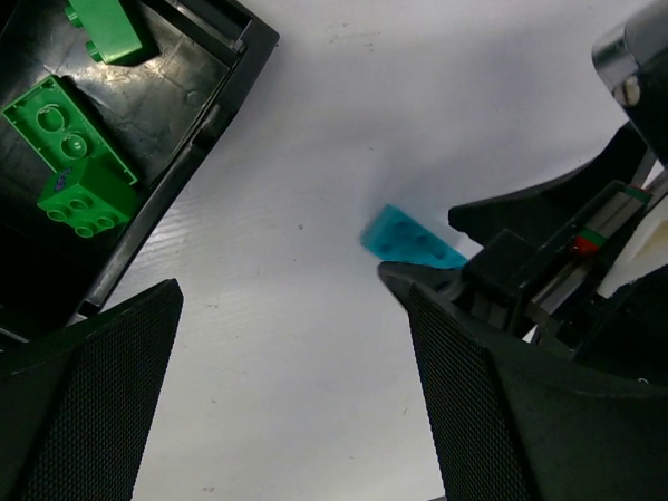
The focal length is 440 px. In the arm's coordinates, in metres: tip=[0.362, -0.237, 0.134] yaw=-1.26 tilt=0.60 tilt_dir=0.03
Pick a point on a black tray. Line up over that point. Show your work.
Black tray: at (37, 277)
Where the gripper would land: (264, 204)
Error right in the image ≈ -0.120 m
Error up in the image ≈ -0.028 m
Image right, in the arm's axes = (cos(yaw), sin(yaw)) = (cos(-1.26), sin(-1.26)) = (0.306, -0.952)
Image up, in the arm's axes = (-sin(yaw), cos(yaw)) = (0.952, 0.306)
Move = error right · image right + error up · image up = -0.120 · (0.306, -0.952) + (-0.028) · (0.952, 0.306) = (-0.063, 0.106) m
Goal = tip + move = (0.362, -0.237) + (-0.063, 0.106) = (0.299, -0.131) m
Distance to move = √((-0.063)² + 0.106²) = 0.123 m
Lined up before the move (within 0.02 m)? 0.123 ≥ 0.02, so no
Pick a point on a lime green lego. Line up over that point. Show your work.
Lime green lego: at (84, 196)
Where the gripper would land: (264, 204)
Error right in the image ≈ -0.089 m
Error up in the image ≈ 0.016 m
Image right, in the arm's axes = (cos(yaw), sin(yaw)) = (cos(-1.26), sin(-1.26)) = (0.306, -0.952)
Image up, in the arm's axes = (-sin(yaw), cos(yaw)) = (0.952, 0.306)
Move = error right · image right + error up · image up = -0.089 · (0.306, -0.952) + 0.016 · (0.952, 0.306) = (-0.012, 0.090) m
Goal = tip + move = (0.362, -0.237) + (-0.012, 0.090) = (0.350, -0.147) m
Distance to move = √((-0.012)² + 0.090²) = 0.091 m
Lined up before the move (within 0.02 m)? 0.091 ≥ 0.02, so no
